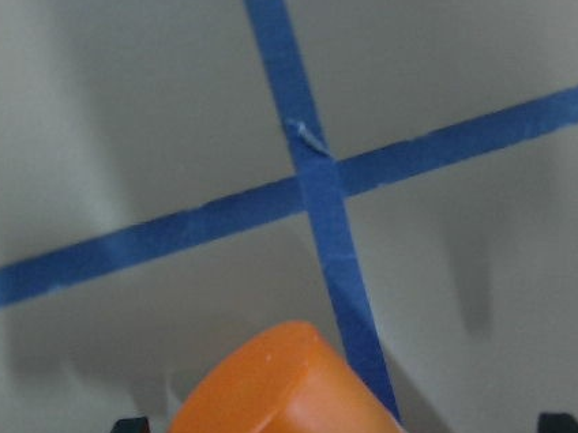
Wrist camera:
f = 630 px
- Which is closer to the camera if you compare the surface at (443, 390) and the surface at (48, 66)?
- The surface at (48, 66)
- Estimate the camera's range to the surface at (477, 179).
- Roughly 0.171 meters
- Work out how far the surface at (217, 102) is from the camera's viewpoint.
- Roughly 0.163 meters
